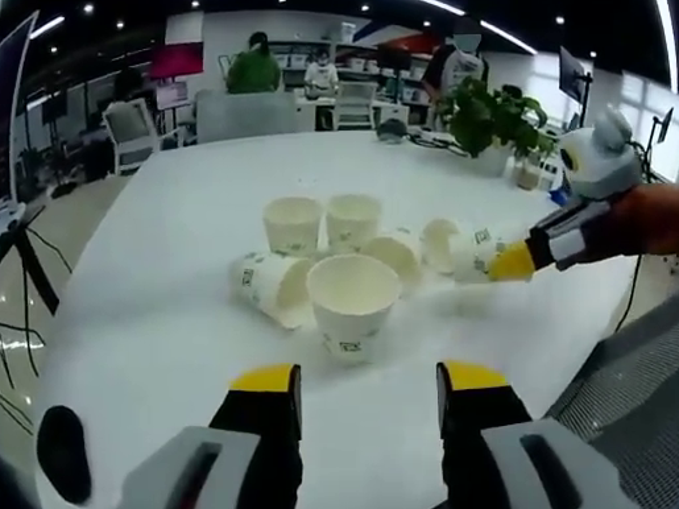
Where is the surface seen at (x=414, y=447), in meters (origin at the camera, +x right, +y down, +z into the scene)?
(0.055, 0.158, 0.180)

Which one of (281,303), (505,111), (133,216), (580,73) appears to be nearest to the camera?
(281,303)

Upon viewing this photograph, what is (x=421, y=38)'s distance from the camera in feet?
14.598

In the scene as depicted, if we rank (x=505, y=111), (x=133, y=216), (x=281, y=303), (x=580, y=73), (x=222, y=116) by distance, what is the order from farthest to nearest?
(x=580, y=73)
(x=222, y=116)
(x=505, y=111)
(x=133, y=216)
(x=281, y=303)

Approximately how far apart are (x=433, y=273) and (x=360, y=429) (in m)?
0.236

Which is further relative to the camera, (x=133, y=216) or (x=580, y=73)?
(x=580, y=73)

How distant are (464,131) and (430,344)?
73.5 centimetres

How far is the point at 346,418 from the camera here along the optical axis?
0.675 feet

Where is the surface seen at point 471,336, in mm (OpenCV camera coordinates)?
(143, 94, 275)

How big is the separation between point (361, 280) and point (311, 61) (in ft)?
16.363

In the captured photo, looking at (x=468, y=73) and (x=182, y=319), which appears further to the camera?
(x=468, y=73)

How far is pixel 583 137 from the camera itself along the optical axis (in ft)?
0.526

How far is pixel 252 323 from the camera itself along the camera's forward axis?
0.288m

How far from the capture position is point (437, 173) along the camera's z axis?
0.740 meters

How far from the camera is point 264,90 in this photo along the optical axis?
200.9cm

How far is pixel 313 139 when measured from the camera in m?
1.030

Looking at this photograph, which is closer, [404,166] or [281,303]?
[281,303]

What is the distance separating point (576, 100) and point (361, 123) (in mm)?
2268

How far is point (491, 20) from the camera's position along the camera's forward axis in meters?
3.044

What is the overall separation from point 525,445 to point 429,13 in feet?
19.686

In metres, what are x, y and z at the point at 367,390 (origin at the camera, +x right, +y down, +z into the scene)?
(0.022, 0.122, 0.228)

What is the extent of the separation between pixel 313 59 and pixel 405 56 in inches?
67.43

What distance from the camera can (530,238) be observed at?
0.223 metres
